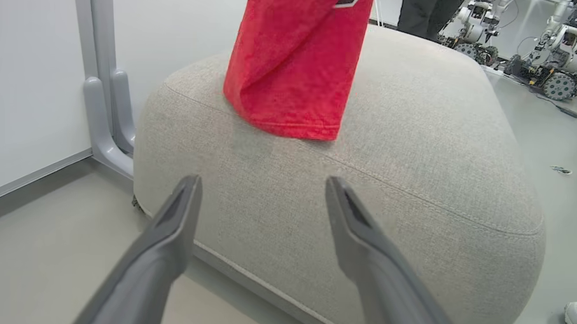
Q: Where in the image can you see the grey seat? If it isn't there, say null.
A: (x=419, y=160)
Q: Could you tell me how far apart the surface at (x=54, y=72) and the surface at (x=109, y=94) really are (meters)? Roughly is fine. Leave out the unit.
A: 0.13
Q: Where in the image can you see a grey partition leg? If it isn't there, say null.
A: (x=101, y=96)
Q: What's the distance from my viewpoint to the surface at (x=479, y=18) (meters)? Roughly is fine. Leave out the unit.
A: 2.80
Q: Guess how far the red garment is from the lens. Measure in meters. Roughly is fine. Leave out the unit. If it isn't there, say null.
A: 0.34
